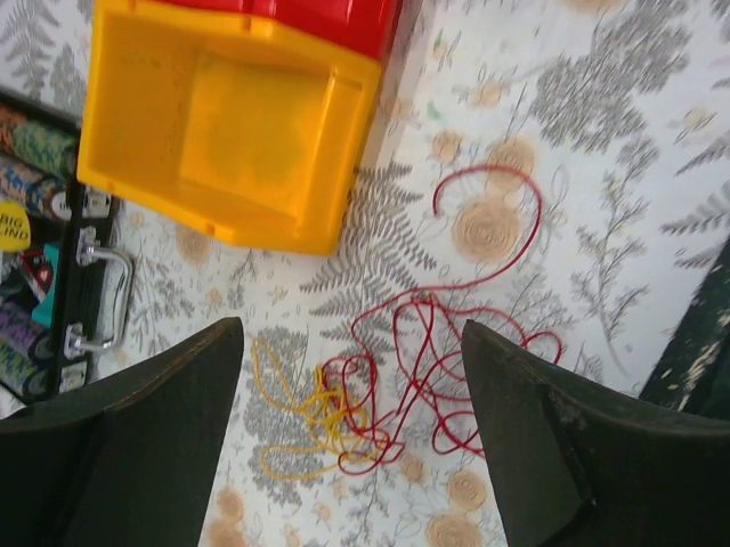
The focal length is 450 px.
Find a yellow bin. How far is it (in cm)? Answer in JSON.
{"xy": [226, 120], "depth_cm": 33.9}
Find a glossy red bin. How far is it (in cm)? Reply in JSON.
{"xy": [361, 25], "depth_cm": 24.4}
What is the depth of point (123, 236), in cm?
41.0
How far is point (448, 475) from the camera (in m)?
0.305
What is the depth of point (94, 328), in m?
0.437
